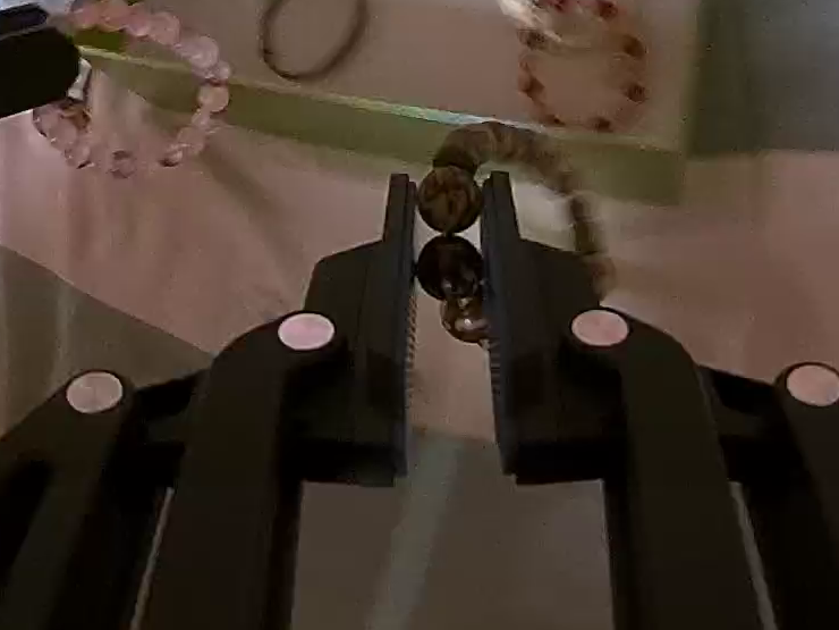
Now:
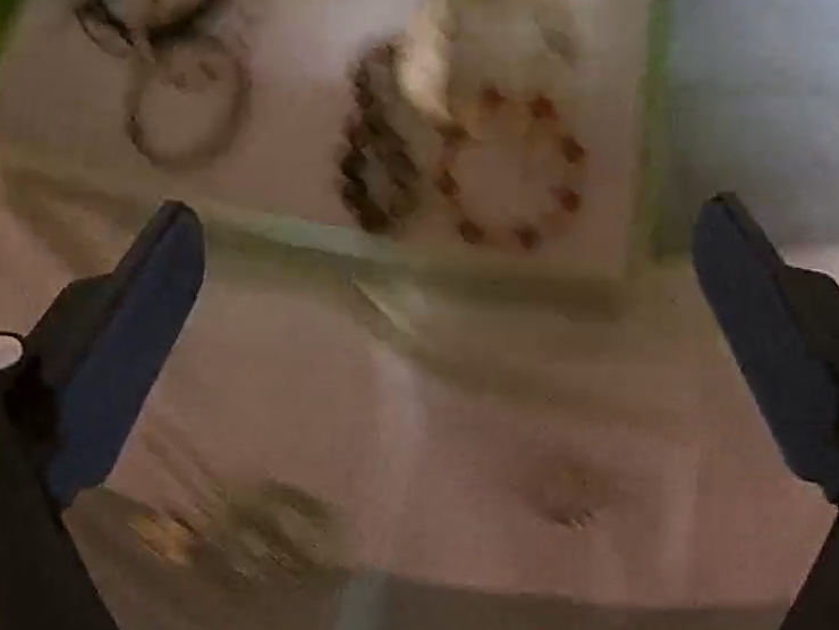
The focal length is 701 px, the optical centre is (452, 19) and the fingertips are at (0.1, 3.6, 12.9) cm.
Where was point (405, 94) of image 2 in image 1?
[500, 10]
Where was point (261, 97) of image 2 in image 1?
[377, 18]
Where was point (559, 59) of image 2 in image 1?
out of view
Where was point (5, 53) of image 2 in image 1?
out of view
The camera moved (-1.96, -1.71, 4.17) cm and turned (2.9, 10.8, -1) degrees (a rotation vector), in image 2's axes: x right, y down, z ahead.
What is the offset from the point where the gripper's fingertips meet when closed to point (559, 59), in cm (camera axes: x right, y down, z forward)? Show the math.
In image 1: out of view, so can't triangulate
Depth ~ 25.7 cm
Right of the camera = (x - centre x) * depth / focal length = (559 - 452) * 25.7 / 701 = 3.9 cm
Down from the camera = (y - centre y) * depth / focal length = (59 - 19) * 25.7 / 701 = 1.5 cm
Offset = (right, down, depth) - fingertips = (3.9, 1.5, 25.7) - (0.1, 3.6, 12.9) = (3.8, -2.1, 12.8) cm
Between the fingers? no
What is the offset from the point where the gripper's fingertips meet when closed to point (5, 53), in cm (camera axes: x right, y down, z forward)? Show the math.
In image 1: out of view, so can't triangulate
Depth ~ 27.2 cm
Right of the camera ~ -20.4 cm
Down from the camera ~ 1.6 cm
Offset = (right, down, depth) - fingertips = (-20.4, 1.6, 27.2) - (0.1, 3.6, 12.9) = (-20.5, -2.0, 14.3) cm
Between the fingers? no
